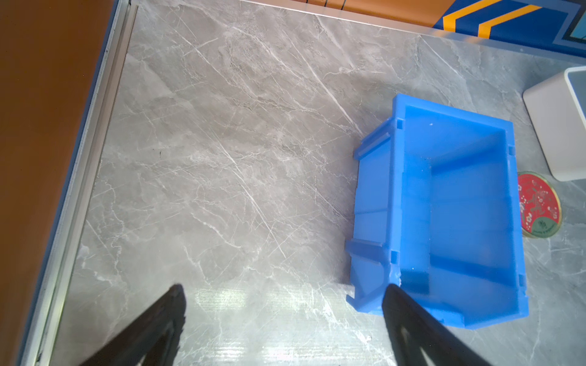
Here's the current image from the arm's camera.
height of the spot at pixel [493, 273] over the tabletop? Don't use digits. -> nine centimetres
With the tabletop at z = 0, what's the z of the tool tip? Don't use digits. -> twenty-one centimetres
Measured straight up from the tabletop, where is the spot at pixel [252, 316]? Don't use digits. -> zero centimetres
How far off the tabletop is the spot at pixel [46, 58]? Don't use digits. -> three centimetres
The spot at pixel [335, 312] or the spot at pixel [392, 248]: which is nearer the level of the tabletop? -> the spot at pixel [335, 312]
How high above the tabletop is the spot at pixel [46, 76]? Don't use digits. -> two centimetres
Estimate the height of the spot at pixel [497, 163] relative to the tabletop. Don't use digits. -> ten centimetres
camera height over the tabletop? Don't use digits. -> thirty-one centimetres
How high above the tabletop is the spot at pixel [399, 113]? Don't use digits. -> eleven centimetres
